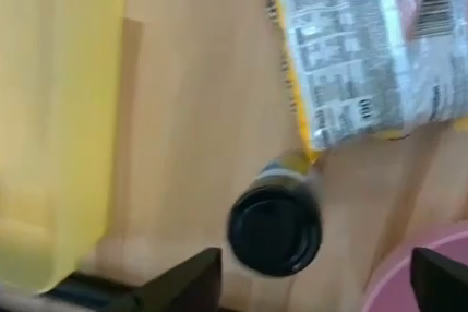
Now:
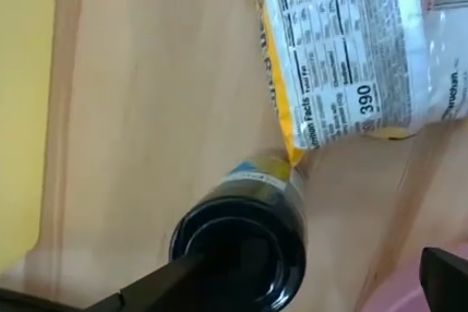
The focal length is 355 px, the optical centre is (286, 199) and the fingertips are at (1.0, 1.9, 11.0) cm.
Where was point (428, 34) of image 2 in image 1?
[411, 59]
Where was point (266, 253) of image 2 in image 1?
[294, 225]
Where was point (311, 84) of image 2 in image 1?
[323, 100]
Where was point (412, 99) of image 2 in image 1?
[403, 108]
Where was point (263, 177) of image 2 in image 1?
[289, 173]
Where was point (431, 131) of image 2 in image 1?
[424, 132]
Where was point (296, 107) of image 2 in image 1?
[312, 118]
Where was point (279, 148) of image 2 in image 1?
[300, 151]
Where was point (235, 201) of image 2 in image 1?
[269, 190]
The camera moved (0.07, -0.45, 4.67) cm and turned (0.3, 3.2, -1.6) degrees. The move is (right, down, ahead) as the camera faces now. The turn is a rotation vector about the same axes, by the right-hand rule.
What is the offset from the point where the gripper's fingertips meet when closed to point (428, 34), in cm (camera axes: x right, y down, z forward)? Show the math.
In image 1: (411, 59)
Lens distortion: small
Corrected for the turn = (411, 59) rotated by (-0.3, -3.2, 1.6) degrees = (393, 67)
Disparity in x = 393 - 428 = -35 px
Pixels from centre = 393 - 286 = 107 px
Depth = (focal length × move right - pixels from centre × move ahead) / disparity = (355 × 0.07 - 107 × 4.67) / (-35) = (24.85 - 499.69) / (-35) = -474.84 / (-35) = 13.6 cm
Right of the camera = (x - centre x) × depth / focal length = (428 - 286) × 13.6 / 355 = 5.4 cm
Down from the camera = (y - centre y) × depth / focal length = (34 - 199) × 13.6 / 355 = -6.3 cm
From the fingertips = (right, down, depth) - fingertips = (5.4, -6.3, 13.6) - (1.0, 1.9, 11.0) = (4.4, -8.2, 2.6) cm
Would closing now pinch that exact spot? no
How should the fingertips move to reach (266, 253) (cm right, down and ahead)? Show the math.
In image 1: (294, 225)
Lens distortion: small
Corrected for the turn = (294, 225) rotated by (-0.3, -3.2, 1.6) degrees = (273, 227)
Disparity in y = 227 - 253 = -26 px
Pixels from centre = 227 - 199 = 28 px
Depth = (focal length × move down - pixels from centre × move ahead) / disparity = (355 × (-0.45) - 28 × 4.67) / (-26) = (-159.75 - 130.76) / (-26) = -290.51 / (-26) = 11.2 cm
Right of the camera = (x - centre x) × depth / focal length = (266 - 286) × 11.2 / 355 = -0.6 cm
Down from the camera = (y - centre y) × depth / focal length = (253 - 199) × 11.2 / 355 = 1.7 cm
From the fingertips = (right, down, depth) - fingertips = (-0.6, 1.7, 11.2) - (1.0, 1.9, 11.0) = (-1.6, -0.2, 0.2) cm
Would closing now pinch that exact spot? yes
